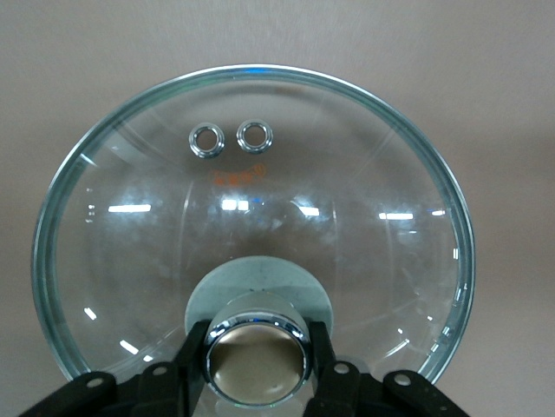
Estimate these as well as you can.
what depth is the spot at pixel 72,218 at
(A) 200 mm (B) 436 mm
(A) 200 mm
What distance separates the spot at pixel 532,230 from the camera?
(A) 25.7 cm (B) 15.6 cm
(A) 25.7 cm
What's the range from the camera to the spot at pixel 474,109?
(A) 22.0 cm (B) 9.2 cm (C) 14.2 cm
(A) 22.0 cm
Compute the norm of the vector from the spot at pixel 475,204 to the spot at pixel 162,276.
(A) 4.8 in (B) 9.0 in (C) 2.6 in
(B) 9.0 in
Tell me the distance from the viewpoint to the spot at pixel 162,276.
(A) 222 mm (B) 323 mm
(A) 222 mm
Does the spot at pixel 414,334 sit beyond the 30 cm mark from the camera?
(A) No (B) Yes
(A) No
